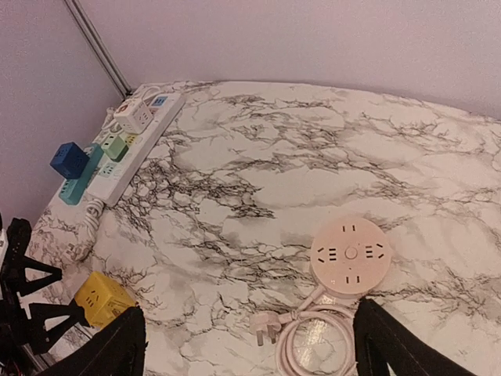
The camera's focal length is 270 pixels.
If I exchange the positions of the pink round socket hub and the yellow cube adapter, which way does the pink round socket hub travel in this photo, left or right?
left
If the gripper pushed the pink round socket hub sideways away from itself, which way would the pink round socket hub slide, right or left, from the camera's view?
right
